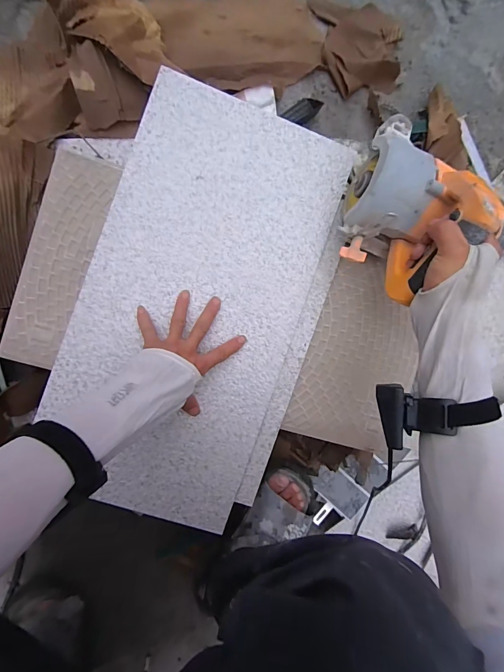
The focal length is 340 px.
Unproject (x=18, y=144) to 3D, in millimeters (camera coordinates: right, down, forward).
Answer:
(-338, -277, 488)

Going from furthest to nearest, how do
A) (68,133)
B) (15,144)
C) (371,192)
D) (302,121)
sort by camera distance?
(302,121), (68,133), (15,144), (371,192)

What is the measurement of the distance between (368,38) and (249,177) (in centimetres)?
40.3

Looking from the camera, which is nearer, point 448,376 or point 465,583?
point 465,583

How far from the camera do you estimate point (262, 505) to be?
578mm

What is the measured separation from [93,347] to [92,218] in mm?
186

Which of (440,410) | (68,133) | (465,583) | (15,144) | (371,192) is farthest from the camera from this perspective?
(68,133)

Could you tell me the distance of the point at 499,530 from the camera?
293 millimetres

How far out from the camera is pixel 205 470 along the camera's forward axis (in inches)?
19.72

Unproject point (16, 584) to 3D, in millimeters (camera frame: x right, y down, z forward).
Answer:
(-401, 423, 574)

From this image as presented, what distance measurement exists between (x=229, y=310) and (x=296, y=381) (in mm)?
151

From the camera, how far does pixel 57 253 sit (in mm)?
479

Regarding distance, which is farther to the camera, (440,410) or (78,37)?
(78,37)

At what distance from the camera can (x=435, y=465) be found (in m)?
0.345

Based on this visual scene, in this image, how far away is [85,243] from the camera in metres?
0.484

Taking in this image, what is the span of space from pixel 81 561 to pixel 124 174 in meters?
0.639

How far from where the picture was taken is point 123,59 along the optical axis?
0.524m

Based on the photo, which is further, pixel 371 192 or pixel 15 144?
pixel 15 144

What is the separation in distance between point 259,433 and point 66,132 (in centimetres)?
57.5

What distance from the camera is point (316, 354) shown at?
1.752 ft

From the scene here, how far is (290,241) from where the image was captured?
1.660 feet

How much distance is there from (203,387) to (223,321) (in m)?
0.102

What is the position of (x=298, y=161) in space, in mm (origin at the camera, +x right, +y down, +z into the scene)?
(70, -260, 503)
